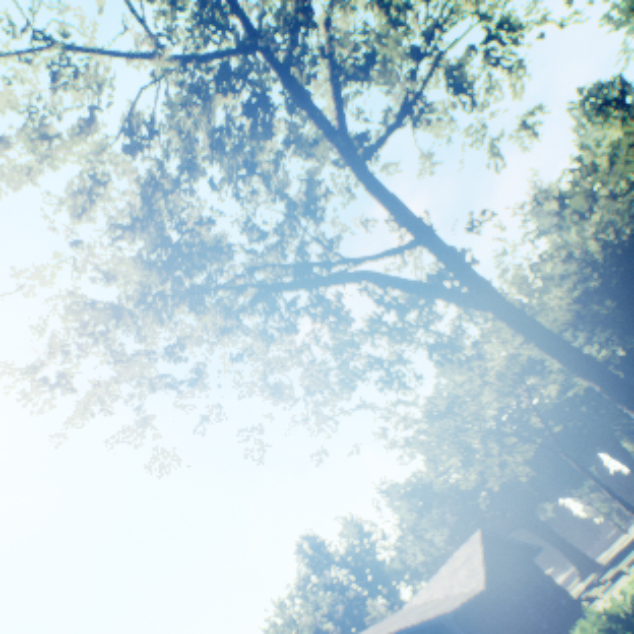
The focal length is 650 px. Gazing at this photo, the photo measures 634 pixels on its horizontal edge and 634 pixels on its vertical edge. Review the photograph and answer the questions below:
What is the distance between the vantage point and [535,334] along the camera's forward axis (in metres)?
16.7

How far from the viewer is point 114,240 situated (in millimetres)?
16263

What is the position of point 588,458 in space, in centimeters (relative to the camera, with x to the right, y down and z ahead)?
(3204, 1794, 8357)

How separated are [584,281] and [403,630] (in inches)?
1320

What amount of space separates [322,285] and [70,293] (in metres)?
7.50

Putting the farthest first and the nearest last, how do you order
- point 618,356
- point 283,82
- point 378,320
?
point 618,356 > point 378,320 > point 283,82

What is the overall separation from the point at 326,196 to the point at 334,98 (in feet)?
10.7

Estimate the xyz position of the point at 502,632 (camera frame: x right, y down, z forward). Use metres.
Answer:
(7.17, 12.50, 25.23)

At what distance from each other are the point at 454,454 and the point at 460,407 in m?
4.52

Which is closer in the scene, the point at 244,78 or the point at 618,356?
the point at 244,78

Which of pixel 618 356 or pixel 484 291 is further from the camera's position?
pixel 618 356

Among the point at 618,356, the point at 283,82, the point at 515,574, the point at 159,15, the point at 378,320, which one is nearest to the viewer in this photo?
the point at 159,15

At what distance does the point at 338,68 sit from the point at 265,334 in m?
9.62

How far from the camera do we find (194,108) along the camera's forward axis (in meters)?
16.9

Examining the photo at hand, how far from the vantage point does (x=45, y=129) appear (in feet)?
46.7

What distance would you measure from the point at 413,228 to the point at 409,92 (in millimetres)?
3656

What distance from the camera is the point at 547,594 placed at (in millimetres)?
31122

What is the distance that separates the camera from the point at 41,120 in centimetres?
1423

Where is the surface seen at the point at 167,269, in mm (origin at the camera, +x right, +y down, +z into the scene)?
(-3904, -1130, 16588)

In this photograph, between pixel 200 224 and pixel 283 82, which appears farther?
pixel 283 82

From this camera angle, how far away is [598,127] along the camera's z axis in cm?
6732

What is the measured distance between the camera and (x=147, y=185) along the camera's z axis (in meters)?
16.6

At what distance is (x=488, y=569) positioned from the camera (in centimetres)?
2880
